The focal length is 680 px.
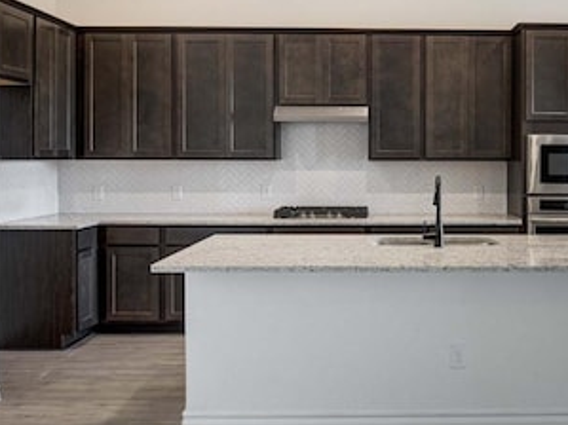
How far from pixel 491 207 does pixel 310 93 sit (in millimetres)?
1730

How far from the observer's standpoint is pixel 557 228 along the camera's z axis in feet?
15.6

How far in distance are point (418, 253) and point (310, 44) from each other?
252cm

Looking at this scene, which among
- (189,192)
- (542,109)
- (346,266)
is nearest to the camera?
(346,266)

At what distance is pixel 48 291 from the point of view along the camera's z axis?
490 centimetres

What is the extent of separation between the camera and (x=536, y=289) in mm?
3105

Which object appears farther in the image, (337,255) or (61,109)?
(61,109)

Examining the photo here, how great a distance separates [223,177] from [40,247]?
4.76 ft

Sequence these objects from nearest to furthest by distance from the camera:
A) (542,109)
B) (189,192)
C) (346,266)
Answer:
(346,266), (542,109), (189,192)

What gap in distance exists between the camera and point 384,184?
5.49 metres

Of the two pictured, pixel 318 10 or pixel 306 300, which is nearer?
pixel 306 300

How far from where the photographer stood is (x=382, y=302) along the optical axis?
3.21 meters

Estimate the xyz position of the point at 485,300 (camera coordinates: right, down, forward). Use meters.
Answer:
(0.94, 0.42, 3.14)

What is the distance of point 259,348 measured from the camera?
3293 mm

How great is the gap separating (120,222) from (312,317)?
2.38 m

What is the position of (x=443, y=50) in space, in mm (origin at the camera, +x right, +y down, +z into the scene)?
(1211, -1235, 4997)

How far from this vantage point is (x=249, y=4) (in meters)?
5.49

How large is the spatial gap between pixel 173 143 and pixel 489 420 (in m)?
3.17

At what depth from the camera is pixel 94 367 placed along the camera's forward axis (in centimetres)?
449

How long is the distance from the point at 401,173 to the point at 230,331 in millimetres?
2608

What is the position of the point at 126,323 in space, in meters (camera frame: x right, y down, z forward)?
(-1.11, 0.79, 5.25)

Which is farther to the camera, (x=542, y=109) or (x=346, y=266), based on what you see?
(x=542, y=109)

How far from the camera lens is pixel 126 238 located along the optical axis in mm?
5197
